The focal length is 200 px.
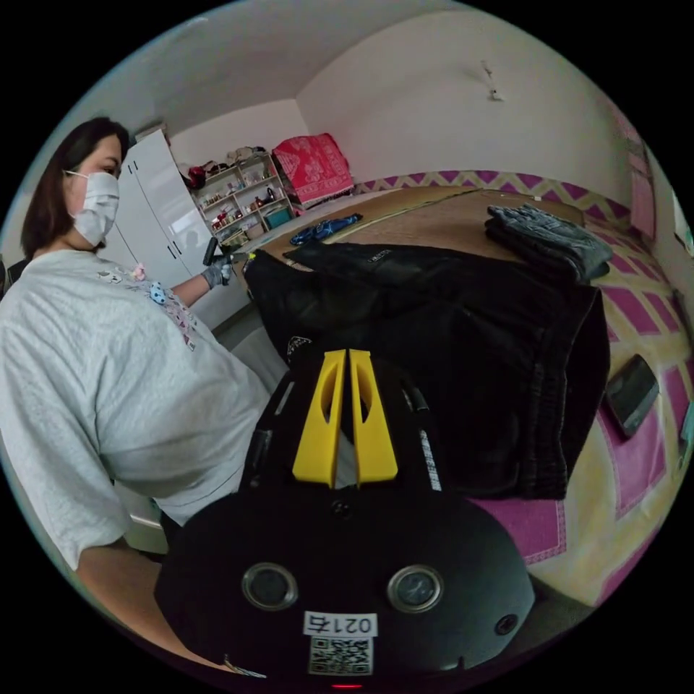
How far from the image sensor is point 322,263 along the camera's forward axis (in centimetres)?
76.8

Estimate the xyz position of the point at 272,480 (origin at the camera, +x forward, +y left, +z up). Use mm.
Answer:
(55, 24, -40)

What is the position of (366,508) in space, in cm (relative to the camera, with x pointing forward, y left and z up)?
(4.5, -0.5, -4.1)

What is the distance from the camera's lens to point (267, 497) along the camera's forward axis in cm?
4.7

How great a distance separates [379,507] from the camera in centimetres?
4.5

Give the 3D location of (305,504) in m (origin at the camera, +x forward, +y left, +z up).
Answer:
(0.046, 0.012, -0.041)

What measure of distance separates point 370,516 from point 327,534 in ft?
0.039

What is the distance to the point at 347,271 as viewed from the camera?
64.8 cm

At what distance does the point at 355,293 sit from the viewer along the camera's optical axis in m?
0.530

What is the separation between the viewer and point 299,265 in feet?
2.825

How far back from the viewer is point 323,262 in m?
0.773

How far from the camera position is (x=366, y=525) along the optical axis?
1.62 inches

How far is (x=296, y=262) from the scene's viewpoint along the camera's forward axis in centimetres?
89.7
